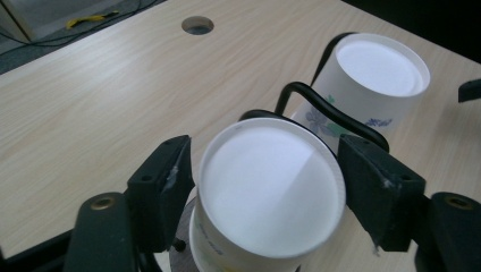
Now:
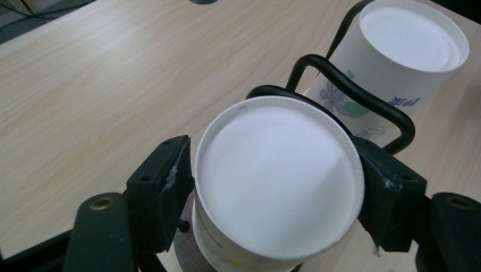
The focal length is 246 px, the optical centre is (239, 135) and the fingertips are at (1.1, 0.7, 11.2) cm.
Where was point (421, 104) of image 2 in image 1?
[394, 125]
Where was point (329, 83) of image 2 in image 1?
[313, 107]
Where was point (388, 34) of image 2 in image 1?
[361, 64]
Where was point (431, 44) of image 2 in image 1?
[399, 73]
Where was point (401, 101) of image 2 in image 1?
[376, 122]
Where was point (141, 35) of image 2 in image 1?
[139, 63]
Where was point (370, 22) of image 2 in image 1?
[345, 53]
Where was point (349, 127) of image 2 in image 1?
[332, 146]
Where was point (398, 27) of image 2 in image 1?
[370, 58]
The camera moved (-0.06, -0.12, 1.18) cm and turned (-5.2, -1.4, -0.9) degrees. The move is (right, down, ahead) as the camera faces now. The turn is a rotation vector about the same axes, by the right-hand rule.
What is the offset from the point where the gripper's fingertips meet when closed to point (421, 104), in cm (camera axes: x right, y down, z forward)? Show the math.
Match in image 1: (394, 125)
Lens distortion: small
With the camera's turn undone = (394, 125) rotated by (5.2, 1.4, 0.9) degrees = (404, 105)
Parallax in x = 404 - 421 = -17 px
Pixels from centre = 404 - 239 = 165 px
Depth = (focal length · move right - pixels from centre · move ahead) / parallax = (246 · (-0.06) - 165 · 1.18) / (-17) = (-14.76 - 194.7) / (-17) = -209.46 / (-17) = 12.3 cm
Right of the camera = (x - centre x) · depth / focal length = (421 - 239) · 12.3 / 246 = 9.1 cm
Down from the camera = (y - centre y) · depth / focal length = (104 - 135) · 12.3 / 246 = -1.6 cm
Offset = (right, down, depth) - fingertips = (9.1, -1.6, 12.3) - (1.1, 0.7, 11.2) = (8.0, -2.3, 1.1) cm
Between the fingers? no
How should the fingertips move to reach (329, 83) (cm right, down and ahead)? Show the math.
Match in image 1: (313, 107)
Lens distortion: small
With the camera's turn undone = (313, 107) rotated by (5.2, 1.4, 0.9) degrees = (321, 85)
Parallax in x = 321 - 329 = -8 px, too small to triangulate
Estimated depth ≈ 14.5 cm
Right of the camera = (x - centre x) · depth / focal length = (329 - 239) · 14.5 / 246 = 5.3 cm
Down from the camera = (y - centre y) · depth / focal length = (83 - 135) · 14.5 / 246 = -3.1 cm
Offset = (right, down, depth) - fingertips = (5.3, -3.1, 14.5) - (1.1, 0.7, 11.2) = (4.2, -3.8, 3.3) cm
Between the fingers? no
